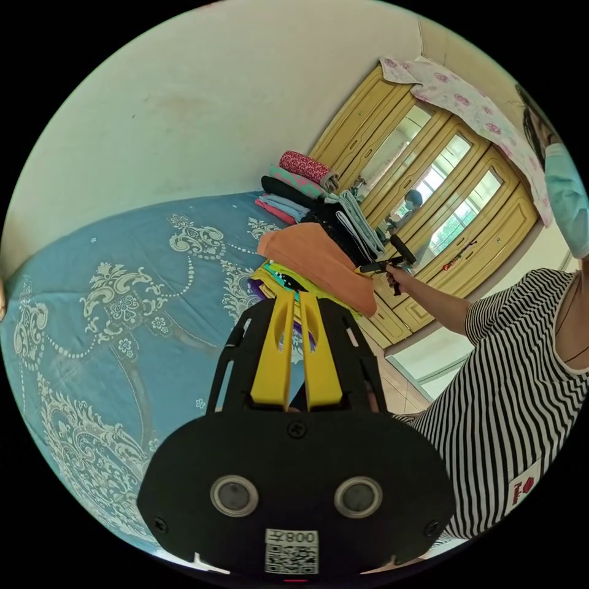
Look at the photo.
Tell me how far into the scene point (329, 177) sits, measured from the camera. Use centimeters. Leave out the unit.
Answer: 89.3
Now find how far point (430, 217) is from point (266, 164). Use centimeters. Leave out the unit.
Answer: 141.5
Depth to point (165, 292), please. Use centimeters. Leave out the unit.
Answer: 46.4
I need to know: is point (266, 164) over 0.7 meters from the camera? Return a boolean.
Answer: true
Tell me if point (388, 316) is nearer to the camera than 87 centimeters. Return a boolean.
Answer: false
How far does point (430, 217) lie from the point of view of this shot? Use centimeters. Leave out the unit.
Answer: 111.0
